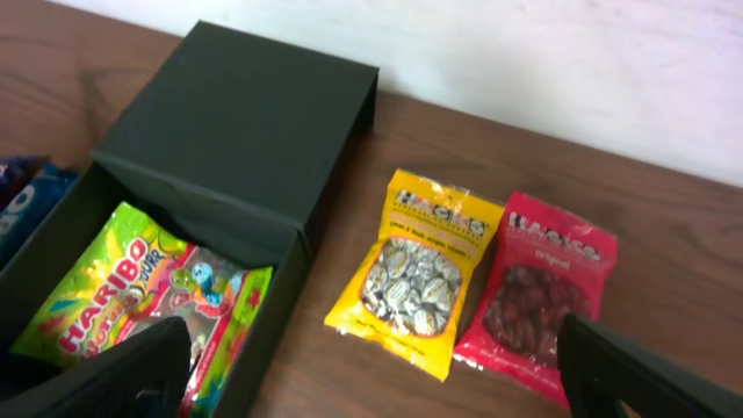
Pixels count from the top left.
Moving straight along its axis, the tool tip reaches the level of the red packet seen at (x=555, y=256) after 221mm.
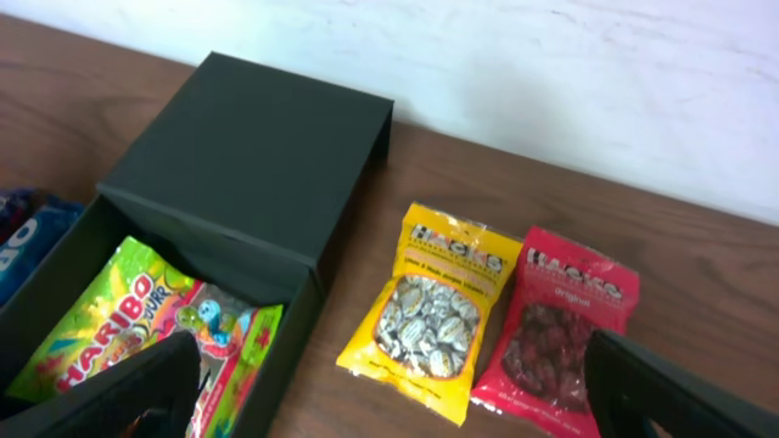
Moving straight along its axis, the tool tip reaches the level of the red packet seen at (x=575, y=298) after 211mm.
